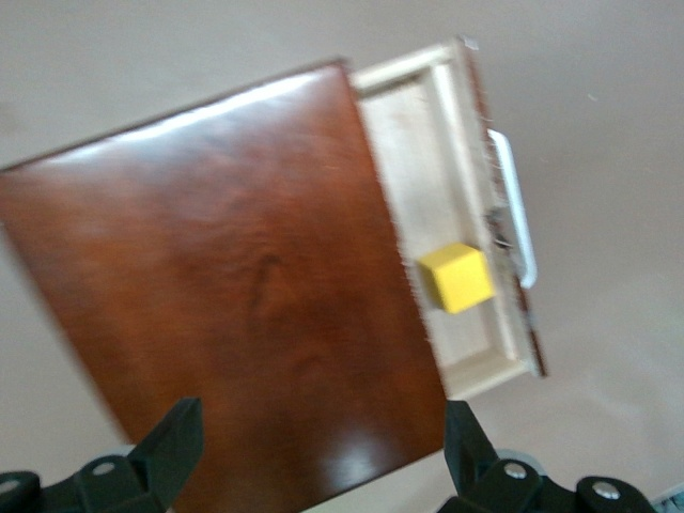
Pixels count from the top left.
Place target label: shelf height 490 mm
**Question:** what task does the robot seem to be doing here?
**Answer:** Moving an object in or out of a drawer

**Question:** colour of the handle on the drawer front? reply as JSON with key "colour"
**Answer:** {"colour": "white"}

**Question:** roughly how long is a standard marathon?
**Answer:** A marathon is about 42.2 km long.

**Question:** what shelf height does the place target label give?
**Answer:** 490 mm

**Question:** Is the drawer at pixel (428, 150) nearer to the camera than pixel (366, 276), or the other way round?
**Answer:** pixel (366, 276)

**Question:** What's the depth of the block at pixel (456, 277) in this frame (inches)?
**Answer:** 15.6 inches

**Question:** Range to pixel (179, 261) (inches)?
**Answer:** 11.6 inches

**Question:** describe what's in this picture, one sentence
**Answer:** A glossy reddish-brown wooden cabinet sits on a pale surface with its drawer pulled open and a yellow block inside, and dark gripper fingers show at the bottom edge.

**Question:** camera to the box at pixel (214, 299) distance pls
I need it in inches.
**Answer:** 12.1 inches

